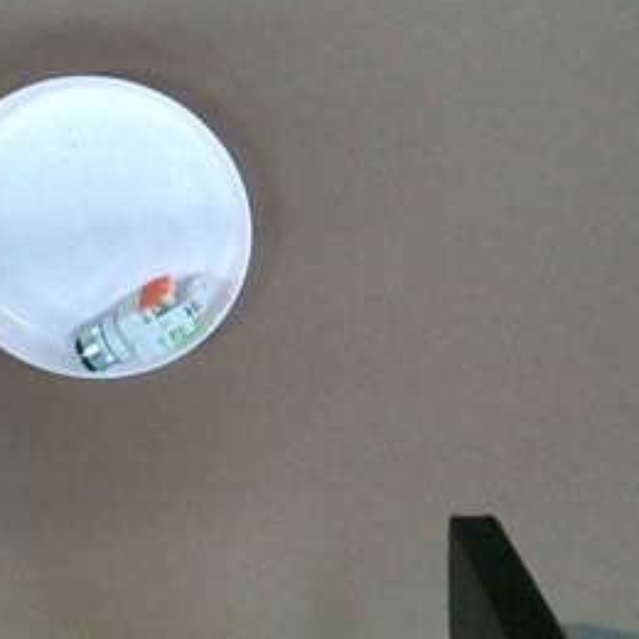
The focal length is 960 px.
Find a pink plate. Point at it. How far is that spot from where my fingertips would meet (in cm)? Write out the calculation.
Where the fingertips would meet: pixel (169, 537), depth ≈ 16.4 cm
Pink plate: pixel (67, 200), depth ≈ 56.1 cm
Forward = object depth − fingertip depth = 56.1 − 16.4 = 39.7 cm
Right of the fingertips ≈ -8.6 cm
Down from the fingertips ≈ -5.4 cm
Distance = √(forward² + right² + down²) = √(39.7² + (-8.6)² + (-5.4)²) = 41.0 cm
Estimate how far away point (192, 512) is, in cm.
62.2
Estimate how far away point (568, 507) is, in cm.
62.0
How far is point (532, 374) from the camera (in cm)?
59.3
